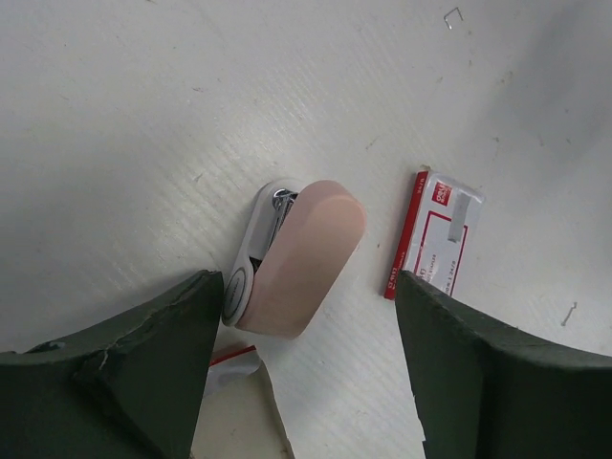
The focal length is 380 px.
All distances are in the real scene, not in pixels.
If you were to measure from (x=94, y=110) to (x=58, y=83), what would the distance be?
1.3 cm

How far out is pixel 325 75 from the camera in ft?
0.566

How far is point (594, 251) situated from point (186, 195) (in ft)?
0.940

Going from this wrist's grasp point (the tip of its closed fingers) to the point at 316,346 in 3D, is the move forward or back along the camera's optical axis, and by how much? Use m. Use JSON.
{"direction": "forward", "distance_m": 0.025}

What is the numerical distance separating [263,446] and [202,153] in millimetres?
127

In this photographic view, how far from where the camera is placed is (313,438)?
17.5 centimetres

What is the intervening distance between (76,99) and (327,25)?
111 mm

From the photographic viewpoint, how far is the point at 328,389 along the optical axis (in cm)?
17.8

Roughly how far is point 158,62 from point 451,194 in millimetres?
147

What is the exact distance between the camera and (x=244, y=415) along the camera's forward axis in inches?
6.14

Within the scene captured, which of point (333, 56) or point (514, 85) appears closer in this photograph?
point (333, 56)

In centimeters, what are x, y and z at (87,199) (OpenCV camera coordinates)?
(-7.8, -1.2, 13.3)

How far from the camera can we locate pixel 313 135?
171 mm

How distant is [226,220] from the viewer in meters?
0.155

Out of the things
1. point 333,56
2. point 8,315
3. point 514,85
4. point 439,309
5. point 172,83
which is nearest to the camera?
point 439,309

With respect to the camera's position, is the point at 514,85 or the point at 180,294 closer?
the point at 180,294

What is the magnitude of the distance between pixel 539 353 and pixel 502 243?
17.6 centimetres

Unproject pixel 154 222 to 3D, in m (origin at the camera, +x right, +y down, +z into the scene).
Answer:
(-0.058, -0.004, 0.143)

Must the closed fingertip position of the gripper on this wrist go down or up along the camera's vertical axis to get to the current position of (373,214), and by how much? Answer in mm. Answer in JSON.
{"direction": "up", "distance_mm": 27}

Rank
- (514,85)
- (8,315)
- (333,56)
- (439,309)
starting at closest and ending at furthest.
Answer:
(439,309) → (8,315) → (333,56) → (514,85)

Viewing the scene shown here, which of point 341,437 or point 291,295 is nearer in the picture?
point 291,295

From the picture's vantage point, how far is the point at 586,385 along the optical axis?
0.046 m

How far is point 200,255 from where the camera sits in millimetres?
151

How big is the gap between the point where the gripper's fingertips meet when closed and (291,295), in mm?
21

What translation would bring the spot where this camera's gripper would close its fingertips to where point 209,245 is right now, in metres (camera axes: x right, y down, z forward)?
(-0.039, -0.013, 0.003)

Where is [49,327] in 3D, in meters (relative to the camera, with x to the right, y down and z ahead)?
(-0.090, 0.033, 0.129)

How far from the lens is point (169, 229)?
0.477 ft
